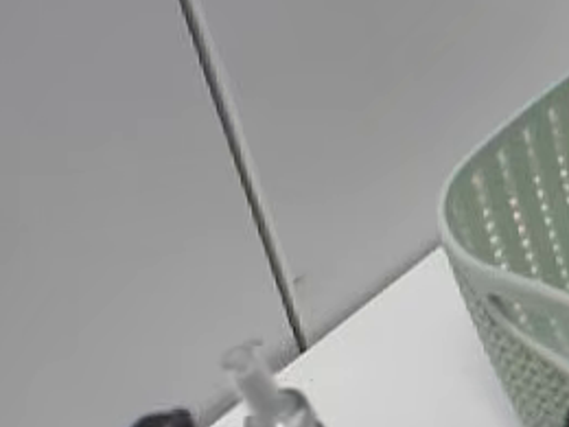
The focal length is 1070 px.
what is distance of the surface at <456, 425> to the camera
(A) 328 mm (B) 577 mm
(A)

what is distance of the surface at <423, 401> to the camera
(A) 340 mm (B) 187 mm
(A)

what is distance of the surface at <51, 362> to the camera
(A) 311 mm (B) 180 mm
(A)

